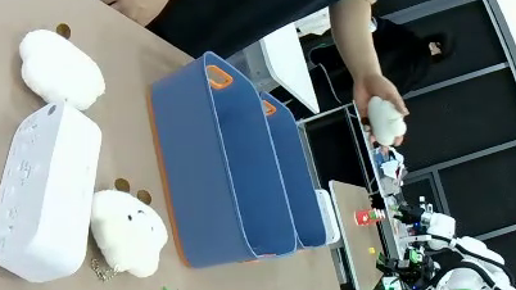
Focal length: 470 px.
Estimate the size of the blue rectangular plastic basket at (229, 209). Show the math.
Physical size ≈ 25.3 cm
Edges: (192, 63), (242, 261)
Apparent size = sqrt((242 - 192)^2 + (261 - 63)^2) = 204 px
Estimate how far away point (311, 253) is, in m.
1.072
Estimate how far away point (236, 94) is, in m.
0.736
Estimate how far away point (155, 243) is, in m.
0.445
